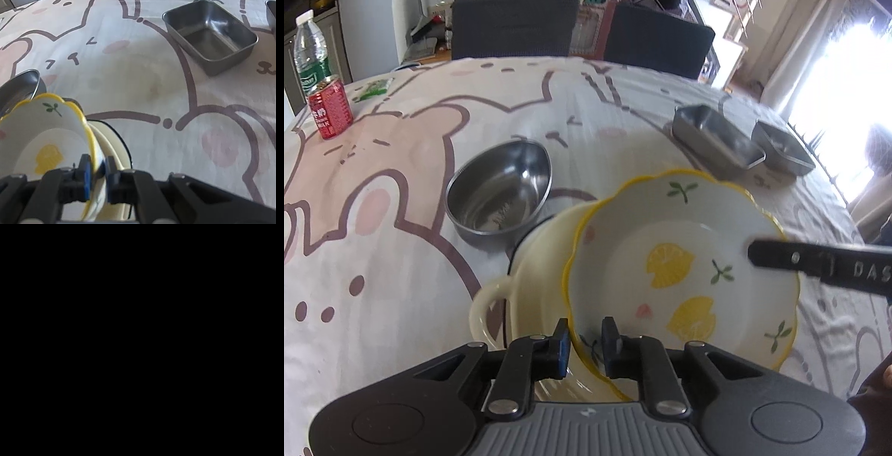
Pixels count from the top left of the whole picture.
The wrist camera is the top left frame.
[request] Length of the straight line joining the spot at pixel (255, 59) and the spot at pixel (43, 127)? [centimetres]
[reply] Taking depth into account, the spot at pixel (255, 59) and the spot at pixel (43, 127) are 32.4 cm apart.
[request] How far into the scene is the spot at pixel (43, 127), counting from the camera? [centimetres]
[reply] The range from the camera to the spot at pixel (43, 127) is 18.6 cm.
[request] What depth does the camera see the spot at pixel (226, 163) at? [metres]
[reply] The z-distance from the camera to the spot at pixel (226, 163) is 0.248 m.
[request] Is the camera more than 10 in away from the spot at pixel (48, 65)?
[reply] yes
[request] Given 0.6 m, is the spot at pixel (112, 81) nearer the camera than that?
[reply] yes
